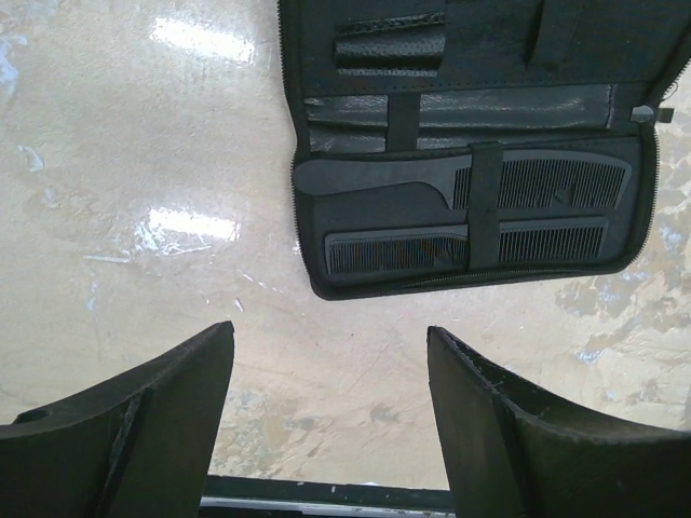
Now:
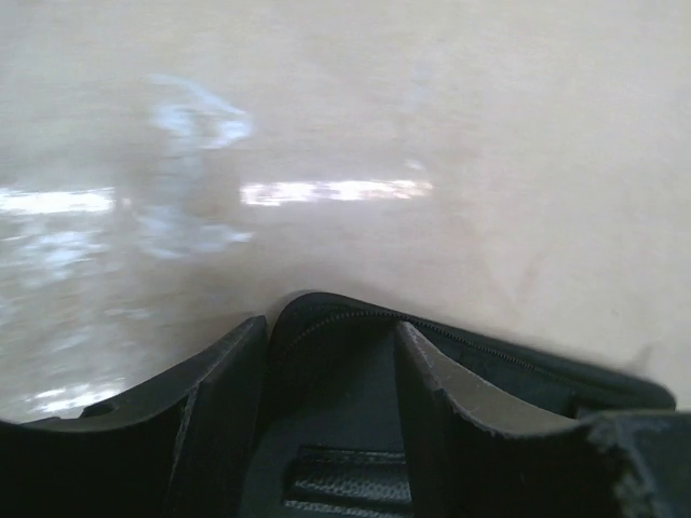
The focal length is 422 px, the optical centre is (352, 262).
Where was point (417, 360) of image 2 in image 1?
on the gripper
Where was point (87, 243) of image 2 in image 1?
out of view
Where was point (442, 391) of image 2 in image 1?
on the gripper
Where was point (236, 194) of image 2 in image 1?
out of view
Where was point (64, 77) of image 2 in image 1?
out of view
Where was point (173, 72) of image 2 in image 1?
out of view
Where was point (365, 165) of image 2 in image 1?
out of view
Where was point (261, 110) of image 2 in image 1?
out of view
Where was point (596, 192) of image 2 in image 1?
out of view
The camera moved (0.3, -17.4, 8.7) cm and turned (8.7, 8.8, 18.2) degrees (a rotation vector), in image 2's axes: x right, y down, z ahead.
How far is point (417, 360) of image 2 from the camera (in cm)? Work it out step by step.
Same point in image 1: it moves with the camera, so can't triangulate
Depth by eye ≈ 10.7 cm
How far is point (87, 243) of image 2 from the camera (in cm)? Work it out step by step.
Same point in image 1: out of view, so can't triangulate
Depth by eye ≈ 13.0 cm
